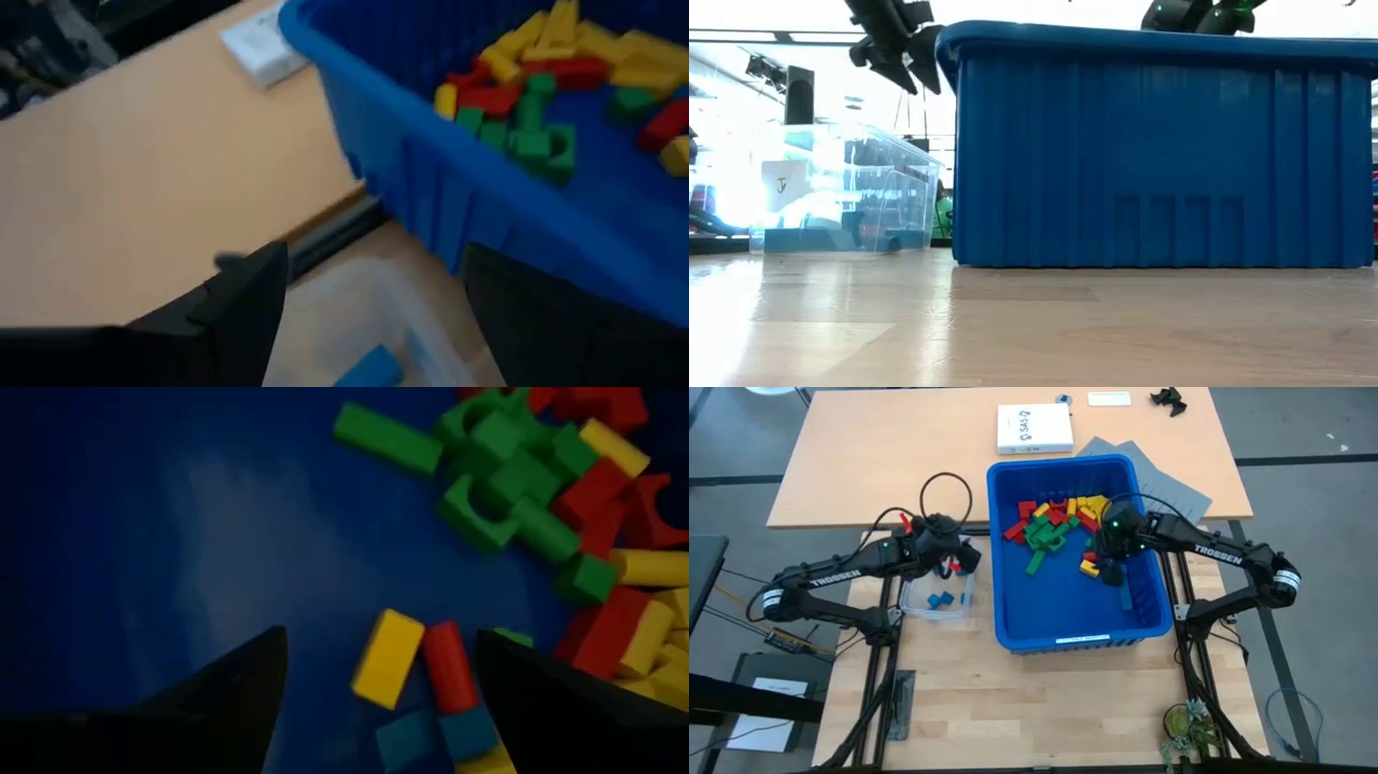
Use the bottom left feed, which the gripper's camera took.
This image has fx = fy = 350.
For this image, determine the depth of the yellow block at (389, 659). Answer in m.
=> 0.231 meters
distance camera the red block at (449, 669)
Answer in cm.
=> 23.4 centimeters
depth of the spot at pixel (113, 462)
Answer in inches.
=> 10.2 inches
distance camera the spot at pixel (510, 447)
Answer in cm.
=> 24.0 centimeters
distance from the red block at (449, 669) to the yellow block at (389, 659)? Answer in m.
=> 0.041 meters
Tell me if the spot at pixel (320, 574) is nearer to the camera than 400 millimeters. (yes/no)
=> yes
